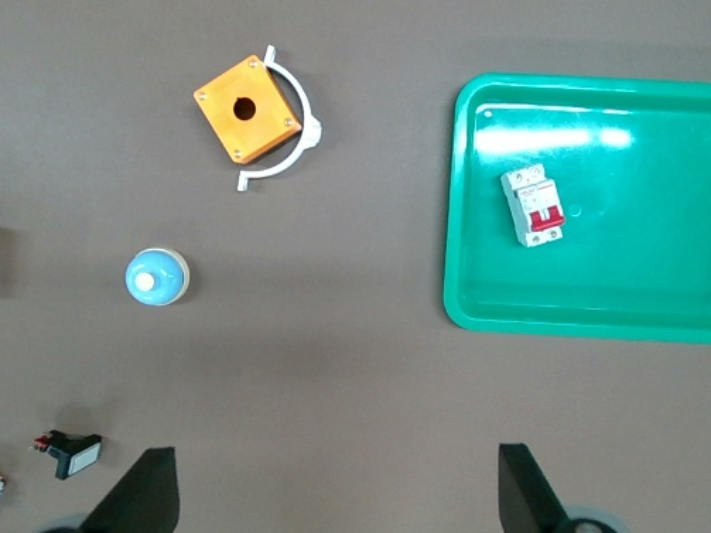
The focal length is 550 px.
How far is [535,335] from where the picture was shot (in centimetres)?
59.5

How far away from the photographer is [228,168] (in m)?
0.593

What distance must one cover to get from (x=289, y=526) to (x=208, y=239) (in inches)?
13.67

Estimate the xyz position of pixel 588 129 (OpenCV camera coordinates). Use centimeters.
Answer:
(24.5, -14.4, 56.0)

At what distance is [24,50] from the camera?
1.932 ft

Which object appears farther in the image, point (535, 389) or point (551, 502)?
point (535, 389)

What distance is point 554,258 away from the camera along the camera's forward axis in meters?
0.581

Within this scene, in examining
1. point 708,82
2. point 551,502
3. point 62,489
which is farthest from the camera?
point 62,489

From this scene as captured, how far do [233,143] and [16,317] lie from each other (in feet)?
1.114

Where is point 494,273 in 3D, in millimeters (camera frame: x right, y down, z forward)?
(150, 8, 588)

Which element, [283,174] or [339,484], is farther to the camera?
[339,484]

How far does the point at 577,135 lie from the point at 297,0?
1.062 ft

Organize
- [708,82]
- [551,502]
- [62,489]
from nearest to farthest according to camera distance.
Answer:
1. [551,502]
2. [708,82]
3. [62,489]

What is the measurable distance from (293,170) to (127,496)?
48.9 centimetres

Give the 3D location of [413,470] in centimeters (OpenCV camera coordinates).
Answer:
(6.7, 23.3, 62.6)

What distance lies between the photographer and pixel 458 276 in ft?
1.854

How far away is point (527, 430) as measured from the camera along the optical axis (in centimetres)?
61.0

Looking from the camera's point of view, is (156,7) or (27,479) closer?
(156,7)

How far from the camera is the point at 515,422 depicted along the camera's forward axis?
2.001 feet

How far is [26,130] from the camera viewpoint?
0.601 meters

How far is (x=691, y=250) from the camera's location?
0.570 m

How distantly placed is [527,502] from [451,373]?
0.499m

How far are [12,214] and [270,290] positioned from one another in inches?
11.85
